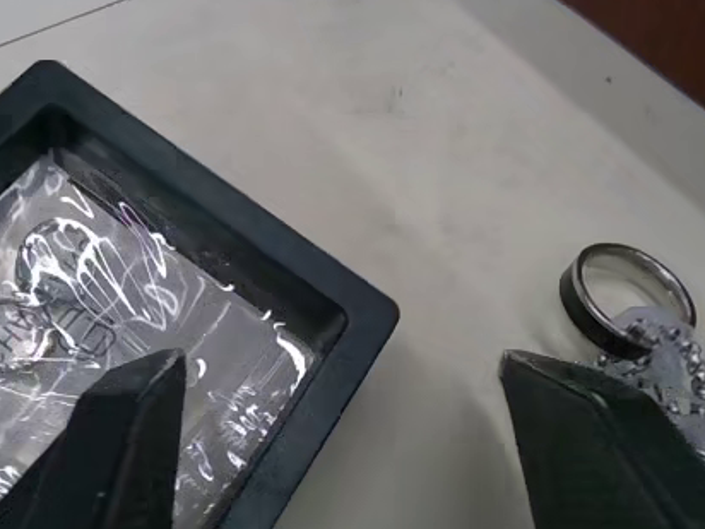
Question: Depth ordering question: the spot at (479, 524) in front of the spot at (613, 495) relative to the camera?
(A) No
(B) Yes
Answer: (A) No

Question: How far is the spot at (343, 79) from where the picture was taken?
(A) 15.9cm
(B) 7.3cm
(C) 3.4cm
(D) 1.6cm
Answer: (A) 15.9cm

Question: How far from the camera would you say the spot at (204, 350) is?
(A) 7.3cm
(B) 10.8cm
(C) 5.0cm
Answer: (B) 10.8cm

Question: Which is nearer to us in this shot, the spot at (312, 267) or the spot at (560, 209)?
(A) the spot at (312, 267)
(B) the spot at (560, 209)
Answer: (A) the spot at (312, 267)

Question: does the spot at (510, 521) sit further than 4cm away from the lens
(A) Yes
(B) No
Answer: (A) Yes

